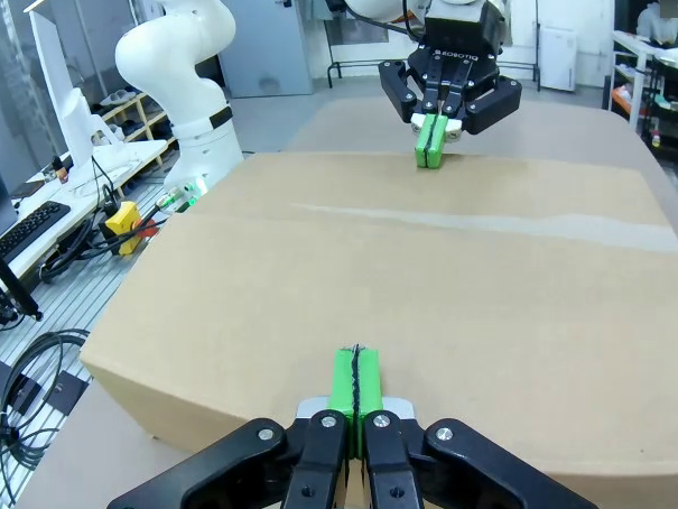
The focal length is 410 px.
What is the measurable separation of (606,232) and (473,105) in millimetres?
139

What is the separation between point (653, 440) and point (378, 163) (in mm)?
262

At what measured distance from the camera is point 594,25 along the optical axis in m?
2.72

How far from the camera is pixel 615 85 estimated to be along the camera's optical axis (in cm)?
234.1

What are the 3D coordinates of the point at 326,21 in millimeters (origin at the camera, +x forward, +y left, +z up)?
(3461, 114, 2233)

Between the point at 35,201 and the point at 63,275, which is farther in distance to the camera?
the point at 35,201

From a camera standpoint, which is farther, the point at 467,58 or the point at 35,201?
the point at 35,201

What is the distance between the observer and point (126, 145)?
1.03m

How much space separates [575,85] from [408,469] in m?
4.09

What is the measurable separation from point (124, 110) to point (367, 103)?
2.70 m

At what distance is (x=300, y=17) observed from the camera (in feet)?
10.32

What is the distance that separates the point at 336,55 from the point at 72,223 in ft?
11.49

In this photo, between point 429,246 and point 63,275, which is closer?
point 429,246

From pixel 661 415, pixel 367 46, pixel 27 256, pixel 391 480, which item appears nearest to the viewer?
pixel 391 480

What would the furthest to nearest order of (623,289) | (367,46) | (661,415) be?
(367,46), (623,289), (661,415)

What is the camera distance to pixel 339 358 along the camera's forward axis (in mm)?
137

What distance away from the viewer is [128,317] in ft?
0.68

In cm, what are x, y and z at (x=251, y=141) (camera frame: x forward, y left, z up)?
(279.7, 62.5, 80.9)

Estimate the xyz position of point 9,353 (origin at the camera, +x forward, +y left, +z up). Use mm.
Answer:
(548, 600, -178)

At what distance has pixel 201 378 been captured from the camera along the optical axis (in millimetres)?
169

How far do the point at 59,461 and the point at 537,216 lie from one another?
402 millimetres

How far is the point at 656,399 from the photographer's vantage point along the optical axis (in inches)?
4.72

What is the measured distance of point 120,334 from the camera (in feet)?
0.65
